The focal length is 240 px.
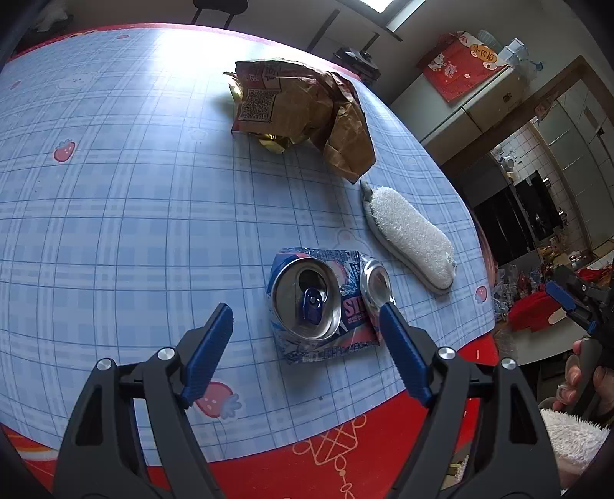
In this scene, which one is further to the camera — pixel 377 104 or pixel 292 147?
pixel 377 104

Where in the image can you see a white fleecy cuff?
(572, 438)

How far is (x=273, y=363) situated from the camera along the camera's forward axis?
0.458ft

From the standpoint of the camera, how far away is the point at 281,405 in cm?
12.8

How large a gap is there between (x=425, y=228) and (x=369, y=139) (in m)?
0.13

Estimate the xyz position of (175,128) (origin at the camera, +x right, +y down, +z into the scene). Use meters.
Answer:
(-0.120, -0.108, 0.173)

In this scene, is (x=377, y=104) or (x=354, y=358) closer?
(x=354, y=358)

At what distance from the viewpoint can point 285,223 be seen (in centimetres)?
19.0

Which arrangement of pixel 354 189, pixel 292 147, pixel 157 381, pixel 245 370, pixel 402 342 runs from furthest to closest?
pixel 354 189
pixel 292 147
pixel 245 370
pixel 402 342
pixel 157 381

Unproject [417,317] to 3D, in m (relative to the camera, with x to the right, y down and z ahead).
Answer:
(0.116, 0.075, 0.223)

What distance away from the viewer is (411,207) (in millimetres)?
269

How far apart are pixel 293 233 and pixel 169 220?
9.7 centimetres

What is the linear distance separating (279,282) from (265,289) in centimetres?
3.4

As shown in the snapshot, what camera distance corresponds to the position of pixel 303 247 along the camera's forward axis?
0.19 meters

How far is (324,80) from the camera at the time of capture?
19.5 centimetres

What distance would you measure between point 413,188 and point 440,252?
121 mm

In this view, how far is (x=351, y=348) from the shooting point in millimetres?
165

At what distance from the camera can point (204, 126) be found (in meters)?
0.19
